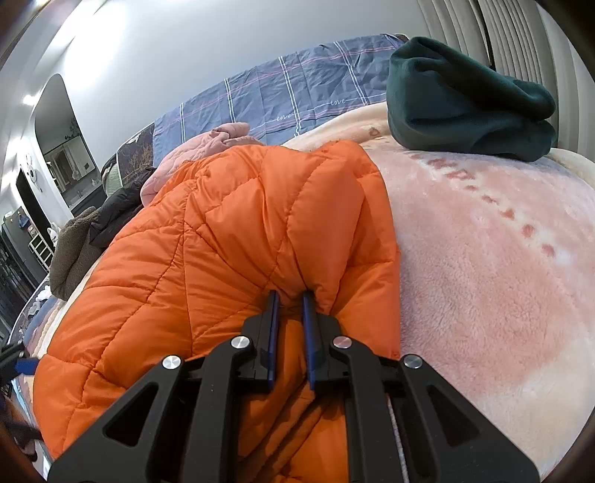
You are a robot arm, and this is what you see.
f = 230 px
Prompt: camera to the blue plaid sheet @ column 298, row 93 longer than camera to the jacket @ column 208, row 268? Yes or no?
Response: Yes.

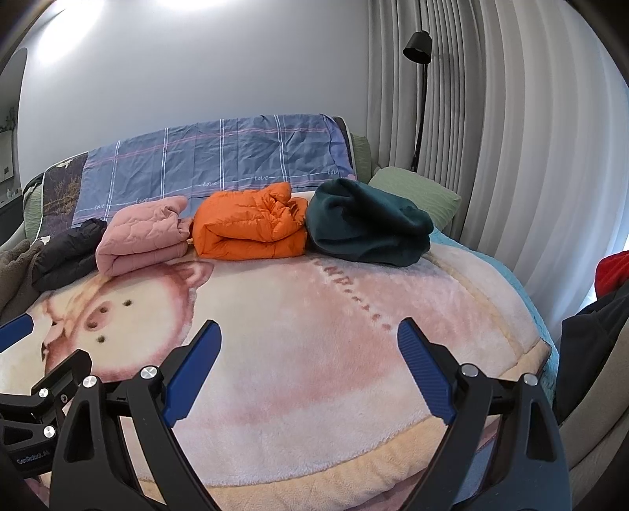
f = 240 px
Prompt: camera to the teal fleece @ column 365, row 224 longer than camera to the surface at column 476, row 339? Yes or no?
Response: Yes.

